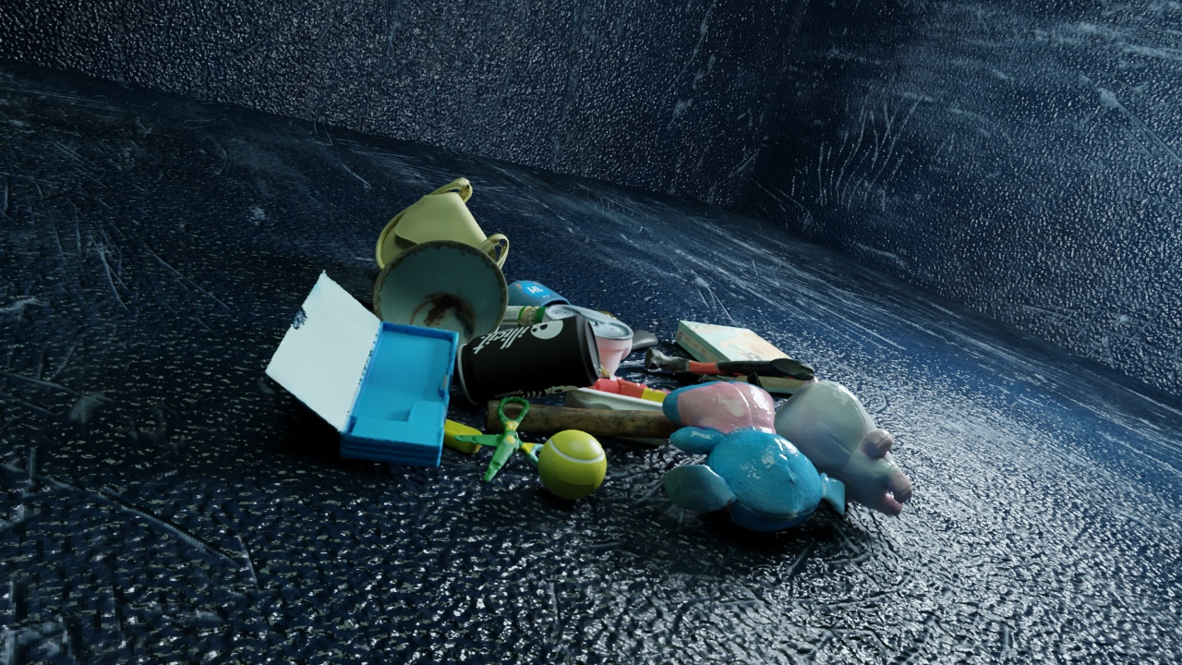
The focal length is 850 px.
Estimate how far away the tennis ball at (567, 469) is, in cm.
80.4
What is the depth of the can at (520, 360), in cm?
94.2
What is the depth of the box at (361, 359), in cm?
84.4
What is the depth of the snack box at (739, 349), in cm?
136.3
